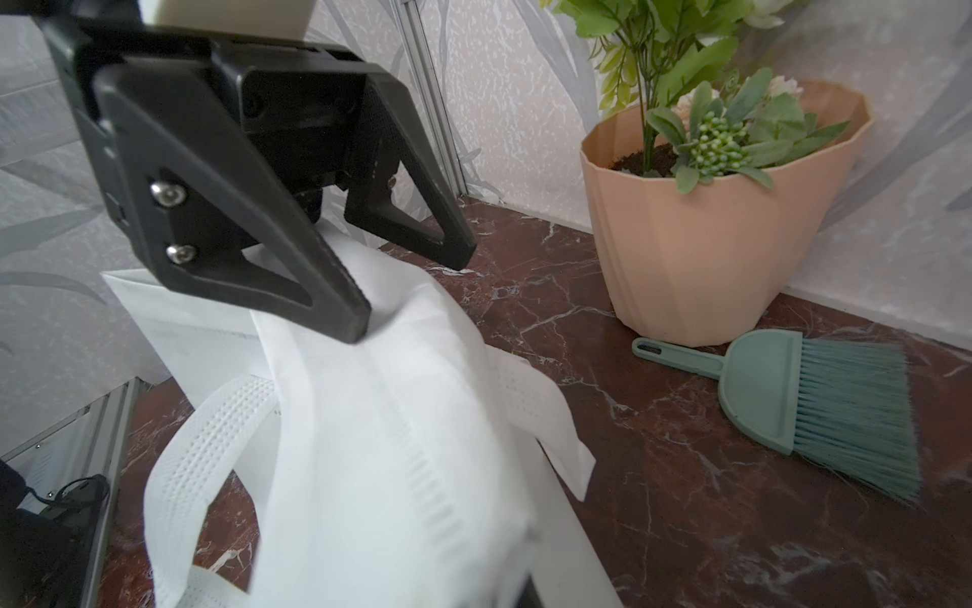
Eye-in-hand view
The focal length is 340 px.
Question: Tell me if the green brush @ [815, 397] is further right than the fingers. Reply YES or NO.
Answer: YES.

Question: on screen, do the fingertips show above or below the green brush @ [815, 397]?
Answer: Below.

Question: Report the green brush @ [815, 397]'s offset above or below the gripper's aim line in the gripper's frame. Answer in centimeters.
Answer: 9.8 centimeters down.

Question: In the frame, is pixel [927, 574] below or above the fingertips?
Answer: Below.

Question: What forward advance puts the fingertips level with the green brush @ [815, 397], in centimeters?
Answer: 15.8 centimeters.

